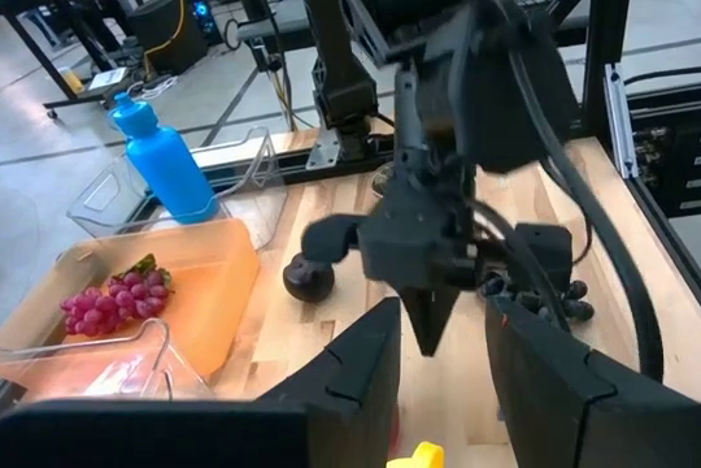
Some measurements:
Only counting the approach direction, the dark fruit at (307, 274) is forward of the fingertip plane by 325 millimetres.
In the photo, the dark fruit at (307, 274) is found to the left of the gripper.
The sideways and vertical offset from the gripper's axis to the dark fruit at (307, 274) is 122 millimetres to the left and 142 millimetres down.
